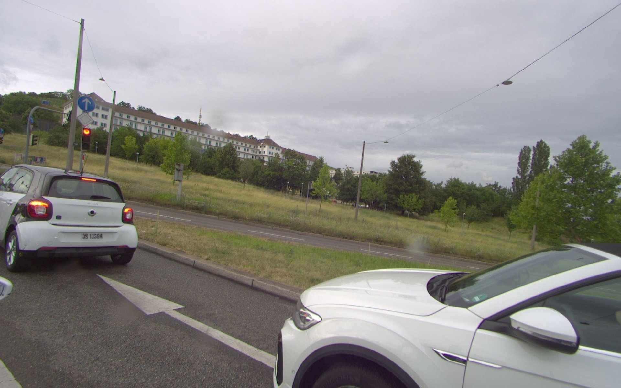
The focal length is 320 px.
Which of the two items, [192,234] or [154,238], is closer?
[154,238]

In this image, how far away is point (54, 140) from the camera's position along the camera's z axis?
244 ft

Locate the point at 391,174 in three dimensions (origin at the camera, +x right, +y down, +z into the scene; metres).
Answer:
(19.34, -6.64, 77.58)

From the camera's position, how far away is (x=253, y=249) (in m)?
9.25

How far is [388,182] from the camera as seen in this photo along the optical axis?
2983 inches

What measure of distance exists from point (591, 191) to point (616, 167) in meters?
2.91

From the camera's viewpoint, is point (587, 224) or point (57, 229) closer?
point (57, 229)

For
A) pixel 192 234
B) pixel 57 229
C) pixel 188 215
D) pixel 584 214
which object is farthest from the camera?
pixel 584 214

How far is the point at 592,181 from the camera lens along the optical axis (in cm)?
2542

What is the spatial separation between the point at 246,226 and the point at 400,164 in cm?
6273

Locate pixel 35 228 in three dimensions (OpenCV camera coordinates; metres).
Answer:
(-3.88, 0.35, 4.47)

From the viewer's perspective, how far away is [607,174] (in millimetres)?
25695

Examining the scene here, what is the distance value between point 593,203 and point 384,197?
139 feet

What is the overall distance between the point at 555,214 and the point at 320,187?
1093 inches

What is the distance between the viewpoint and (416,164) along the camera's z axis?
76.0 m

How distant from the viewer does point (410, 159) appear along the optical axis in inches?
2987

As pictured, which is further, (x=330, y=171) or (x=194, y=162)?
(x=194, y=162)

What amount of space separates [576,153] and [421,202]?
41.7m

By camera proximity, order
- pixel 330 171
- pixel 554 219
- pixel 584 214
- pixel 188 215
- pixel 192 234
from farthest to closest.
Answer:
pixel 330 171 > pixel 554 219 > pixel 584 214 > pixel 188 215 > pixel 192 234

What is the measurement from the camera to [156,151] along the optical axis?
74173 mm

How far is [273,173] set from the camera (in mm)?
79700

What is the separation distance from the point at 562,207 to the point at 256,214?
24.5 m

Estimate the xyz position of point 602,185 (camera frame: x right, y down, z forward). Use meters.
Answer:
(22.80, -1.34, 25.03)
